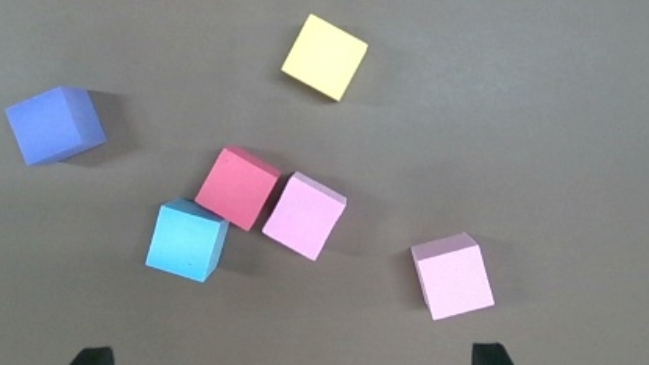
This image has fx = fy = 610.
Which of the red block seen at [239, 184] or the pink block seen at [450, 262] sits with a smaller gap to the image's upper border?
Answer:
The red block
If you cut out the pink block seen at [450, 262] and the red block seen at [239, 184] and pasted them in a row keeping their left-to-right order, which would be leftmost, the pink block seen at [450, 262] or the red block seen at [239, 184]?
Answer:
The red block
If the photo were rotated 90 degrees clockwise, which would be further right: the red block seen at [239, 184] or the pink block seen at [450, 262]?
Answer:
The red block
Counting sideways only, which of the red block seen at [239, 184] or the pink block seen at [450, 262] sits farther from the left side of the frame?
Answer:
The pink block
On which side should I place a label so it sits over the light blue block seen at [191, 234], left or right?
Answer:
Left
